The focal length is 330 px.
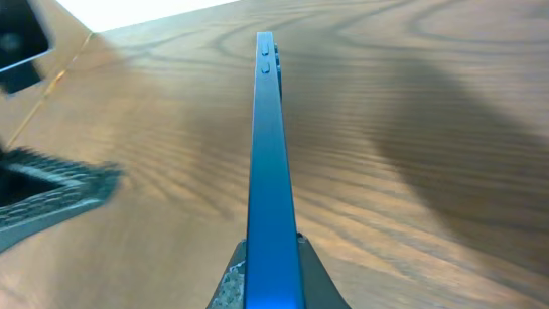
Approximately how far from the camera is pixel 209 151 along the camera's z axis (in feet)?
1.266

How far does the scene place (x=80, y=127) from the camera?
0.589 m

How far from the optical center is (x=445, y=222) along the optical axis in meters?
0.232

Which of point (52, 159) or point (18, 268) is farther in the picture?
point (18, 268)

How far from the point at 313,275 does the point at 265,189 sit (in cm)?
2.4

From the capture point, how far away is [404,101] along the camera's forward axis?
294 millimetres

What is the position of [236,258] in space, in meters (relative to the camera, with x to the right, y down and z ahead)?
(-0.010, 0.027, 0.084)

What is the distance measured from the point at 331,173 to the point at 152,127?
11.60 inches

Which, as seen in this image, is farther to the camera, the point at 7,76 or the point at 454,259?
the point at 454,259

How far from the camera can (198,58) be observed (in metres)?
0.501

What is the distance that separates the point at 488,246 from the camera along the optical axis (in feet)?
0.702

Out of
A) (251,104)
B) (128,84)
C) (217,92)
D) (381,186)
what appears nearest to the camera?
(381,186)

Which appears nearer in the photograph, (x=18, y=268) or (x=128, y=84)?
(x=18, y=268)

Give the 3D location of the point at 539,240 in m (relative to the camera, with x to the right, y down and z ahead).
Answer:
(0.161, 0.052, 0.203)

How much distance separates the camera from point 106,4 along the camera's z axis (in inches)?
27.25

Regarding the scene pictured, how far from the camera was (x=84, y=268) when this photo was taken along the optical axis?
0.393 metres

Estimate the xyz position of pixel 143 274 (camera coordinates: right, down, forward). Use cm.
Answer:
(-13.8, 12.6, 34.1)

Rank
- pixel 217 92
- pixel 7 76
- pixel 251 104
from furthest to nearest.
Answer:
pixel 217 92 → pixel 251 104 → pixel 7 76

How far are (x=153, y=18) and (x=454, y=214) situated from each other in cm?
66.8

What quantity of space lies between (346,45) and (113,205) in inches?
13.91

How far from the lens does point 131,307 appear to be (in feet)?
1.075

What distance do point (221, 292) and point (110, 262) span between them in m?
0.368

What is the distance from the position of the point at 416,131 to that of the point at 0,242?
0.275 m
